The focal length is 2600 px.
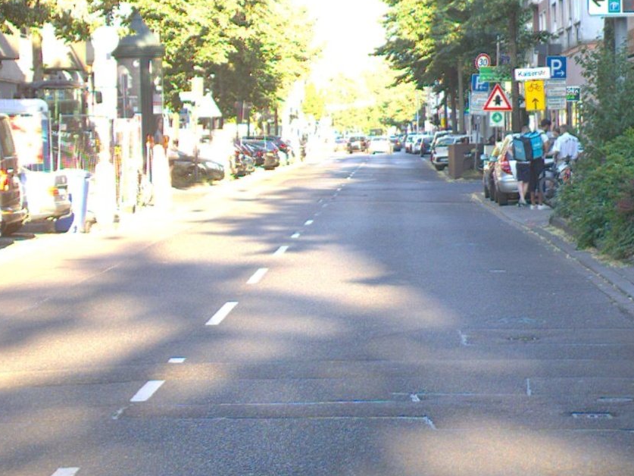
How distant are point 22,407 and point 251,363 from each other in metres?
2.72

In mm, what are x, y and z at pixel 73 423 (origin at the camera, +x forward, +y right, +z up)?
(14287, -1324, -1001)

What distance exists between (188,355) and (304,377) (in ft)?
6.18

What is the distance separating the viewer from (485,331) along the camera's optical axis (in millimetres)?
20290

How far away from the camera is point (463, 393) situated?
15426 mm

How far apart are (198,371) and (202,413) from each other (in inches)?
104

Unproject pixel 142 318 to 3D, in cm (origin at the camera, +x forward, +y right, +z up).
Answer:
(2215, -148, -68)

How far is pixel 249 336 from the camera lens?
19890mm

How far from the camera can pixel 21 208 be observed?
120 ft

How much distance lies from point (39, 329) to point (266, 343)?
301 cm

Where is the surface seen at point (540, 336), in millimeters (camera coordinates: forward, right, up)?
(19915, 1715, -750)

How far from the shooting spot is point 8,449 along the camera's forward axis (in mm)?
13199

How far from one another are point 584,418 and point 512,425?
2.18ft

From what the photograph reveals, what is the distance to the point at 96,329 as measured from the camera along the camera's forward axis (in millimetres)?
21487

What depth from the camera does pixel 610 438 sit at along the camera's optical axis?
1324cm

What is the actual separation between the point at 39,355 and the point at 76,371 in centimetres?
171

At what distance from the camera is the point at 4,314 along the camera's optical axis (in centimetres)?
2387

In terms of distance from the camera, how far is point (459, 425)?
1383 cm
